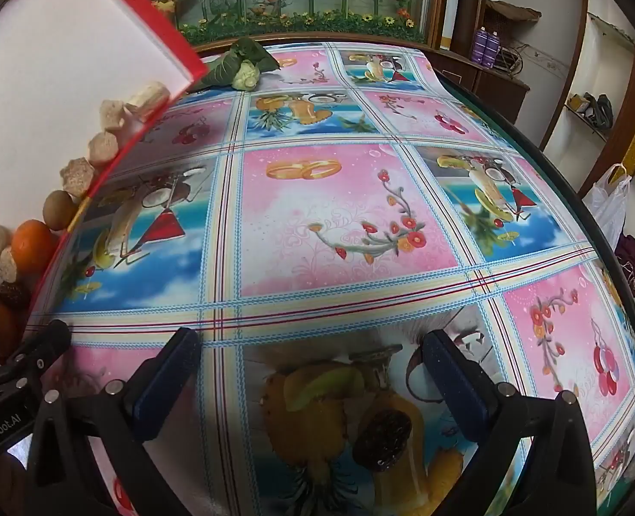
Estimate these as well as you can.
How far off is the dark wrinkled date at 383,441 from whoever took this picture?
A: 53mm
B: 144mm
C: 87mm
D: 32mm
C
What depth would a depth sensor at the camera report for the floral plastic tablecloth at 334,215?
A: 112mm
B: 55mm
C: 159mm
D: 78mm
C
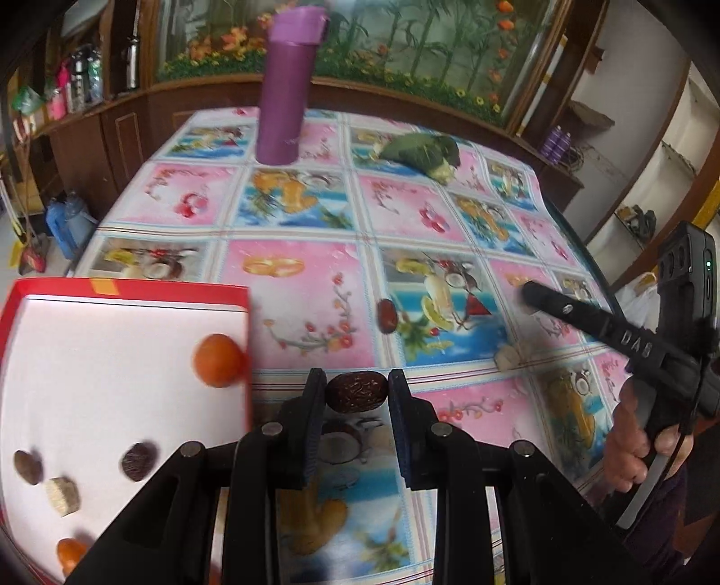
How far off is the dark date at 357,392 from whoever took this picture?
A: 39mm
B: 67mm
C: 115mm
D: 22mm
C
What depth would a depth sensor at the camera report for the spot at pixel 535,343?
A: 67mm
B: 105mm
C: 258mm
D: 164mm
C
